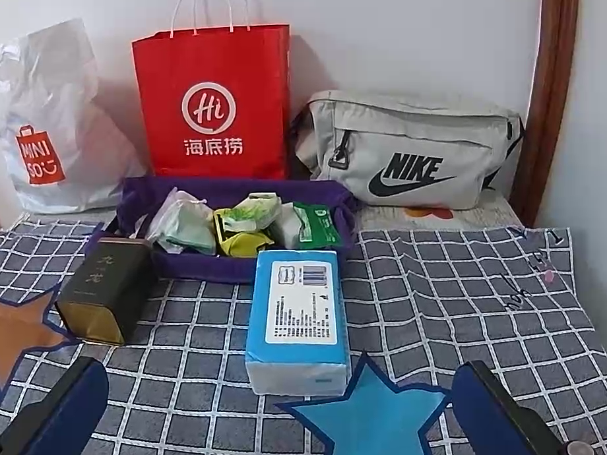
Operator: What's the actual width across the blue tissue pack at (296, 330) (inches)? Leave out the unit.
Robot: 3.6
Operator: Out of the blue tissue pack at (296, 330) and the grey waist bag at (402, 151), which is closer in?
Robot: blue tissue pack
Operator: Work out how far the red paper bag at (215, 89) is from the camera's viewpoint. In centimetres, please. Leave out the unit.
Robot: 57.7
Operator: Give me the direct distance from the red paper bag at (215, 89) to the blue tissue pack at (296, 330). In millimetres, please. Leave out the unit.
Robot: 394
